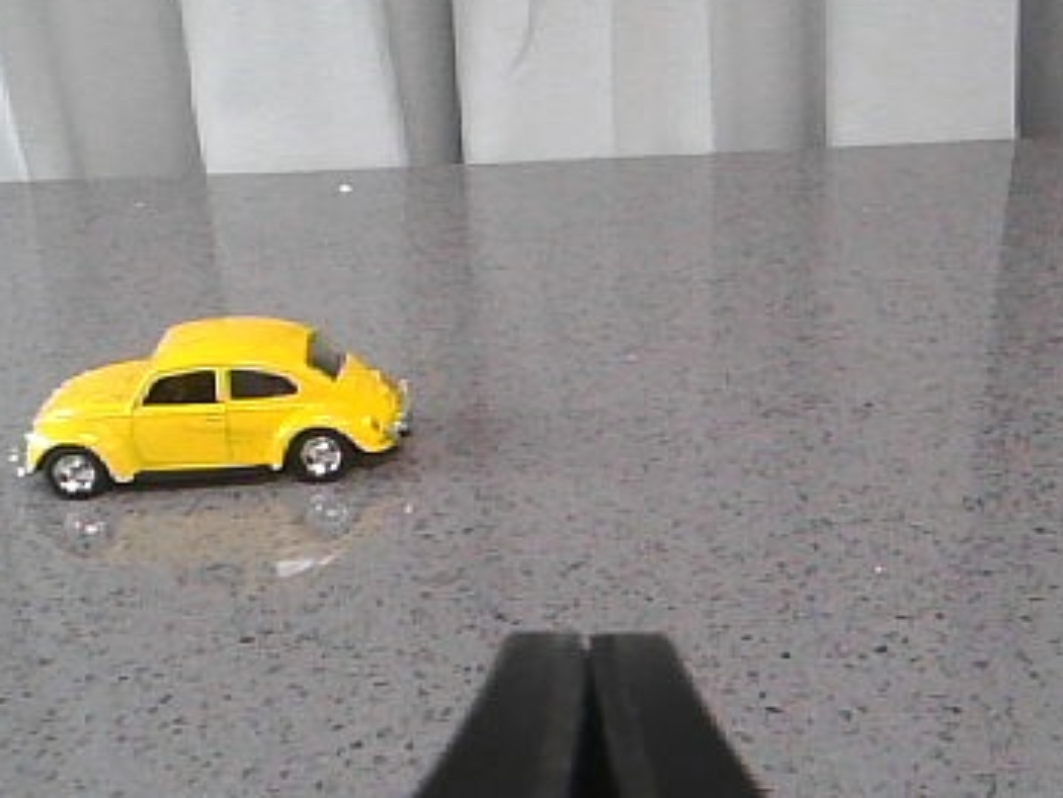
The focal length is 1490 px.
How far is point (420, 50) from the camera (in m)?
0.752
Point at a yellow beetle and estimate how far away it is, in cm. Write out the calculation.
Pixel: (235, 392)
Edge pixels: (37, 416), (406, 389)
Apparent size = sqrt((406 - 37)^2 + (416 - 389)^2) = 370 px
True size: about 10.4 cm
Depth = focal length * true size / apparent size = 1490 * 10.4 / 370 = 41.9 cm
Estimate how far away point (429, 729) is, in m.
0.318
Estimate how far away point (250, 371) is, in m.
0.422
